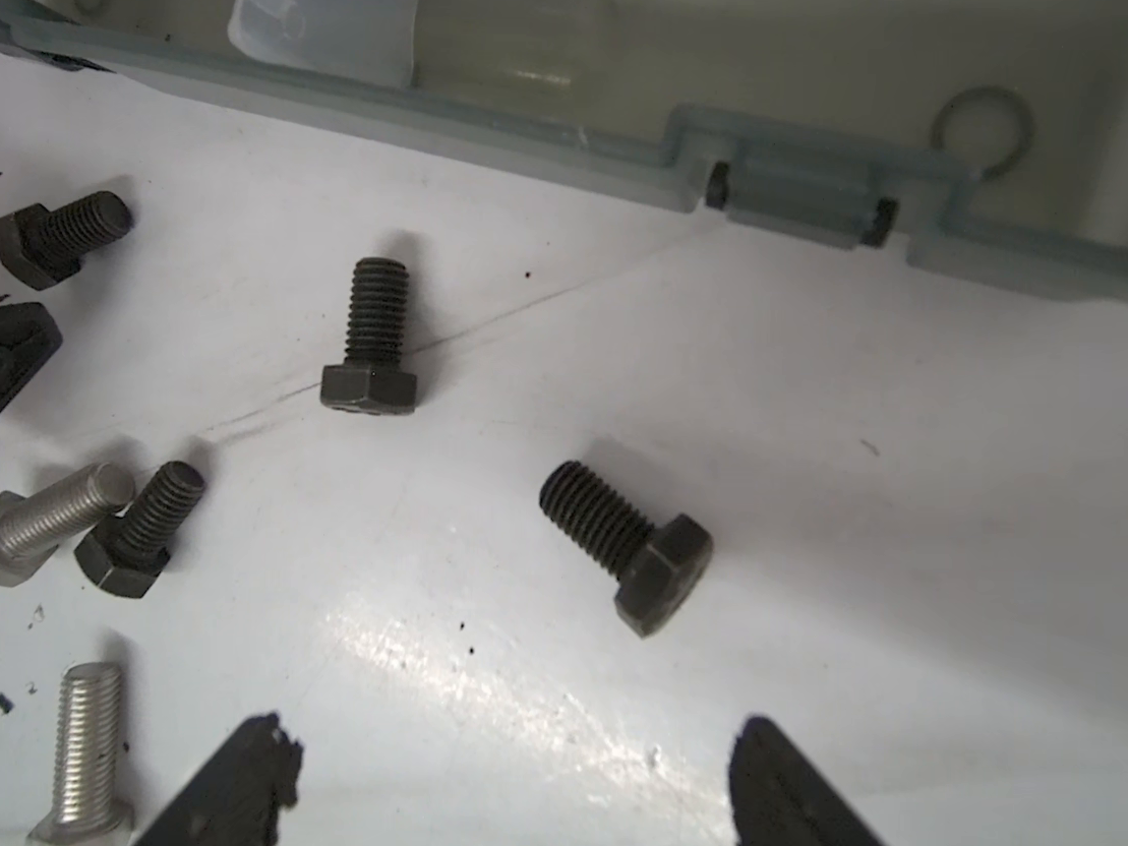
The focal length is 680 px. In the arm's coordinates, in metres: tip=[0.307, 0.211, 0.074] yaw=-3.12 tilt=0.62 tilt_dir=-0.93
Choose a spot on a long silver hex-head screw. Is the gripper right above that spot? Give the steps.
Long silver hex-head screw: at (41, 525)
Spot straight below the gripper: (602, 613)
Error right in the picture ~ -0.163 m
Error up in the picture ~ 0.010 m
Picture right, in the arm's axes = (cos(yaw), sin(yaw)) = (cos(-3.12), sin(-3.12)) = (-1.000, -0.022)
Picture up, in the arm's axes = (-sin(yaw), cos(yaw)) = (0.022, -1.000)
Move = error right * picture right + error up * picture up = -0.163 * (-1.000, -0.022) + 0.010 * (0.022, -1.000) = (0.163, -0.006) m
Goal = tip + move = (0.307, 0.211) + (0.163, -0.006) = (0.470, 0.205) m
Distance to move = sqrt(0.163**2 + (-0.006)**2) = 0.163 m
Lined up (within 0.02 m)? 0.163 >= 0.02, so no
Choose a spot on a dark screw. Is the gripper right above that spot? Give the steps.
Dark screw: at (140, 530)
Spot straight below the gripper: (602, 613)
Error right in the picture ~ -0.124 m
Error up in the picture ~ 0.012 m
Picture right, in the arm's axes = (cos(yaw), sin(yaw)) = (cos(-3.12), sin(-3.12)) = (-1.000, -0.022)
Picture up, in the arm's axes = (-sin(yaw), cos(yaw)) = (0.022, -1.000)
Move = error right * picture right + error up * picture up = -0.124 * (-1.000, -0.022) + 0.012 * (0.022, -1.000) = (0.124, -0.009) m
Goal = tip + move = (0.307, 0.211) + (0.124, -0.009) = (0.431, 0.202) m
Distance to move = sqrt(0.124**2 + (-0.009)**2) = 0.124 m
Lined up (within 0.02 m)? 0.124 >= 0.02, so no
